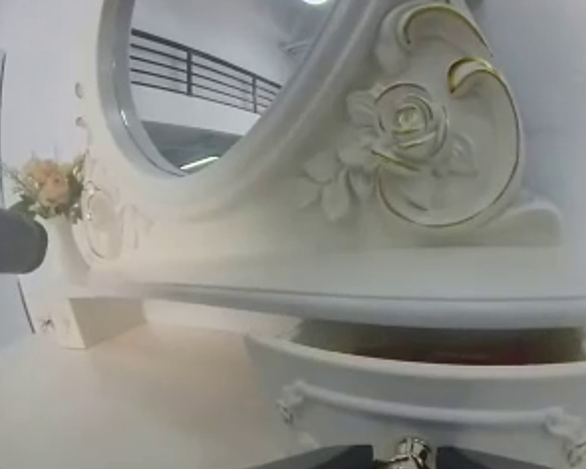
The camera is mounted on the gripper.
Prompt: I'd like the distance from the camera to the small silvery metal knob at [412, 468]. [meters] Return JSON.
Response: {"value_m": 0.08}

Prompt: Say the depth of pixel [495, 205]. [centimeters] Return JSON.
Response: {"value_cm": 19}

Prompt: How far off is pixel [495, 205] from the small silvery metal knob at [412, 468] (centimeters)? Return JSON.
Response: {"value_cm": 19}

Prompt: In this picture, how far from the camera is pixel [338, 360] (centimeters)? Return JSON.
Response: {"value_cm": 11}

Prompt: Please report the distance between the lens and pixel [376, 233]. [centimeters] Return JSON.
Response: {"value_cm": 26}

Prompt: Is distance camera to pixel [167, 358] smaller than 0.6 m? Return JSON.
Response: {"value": true}

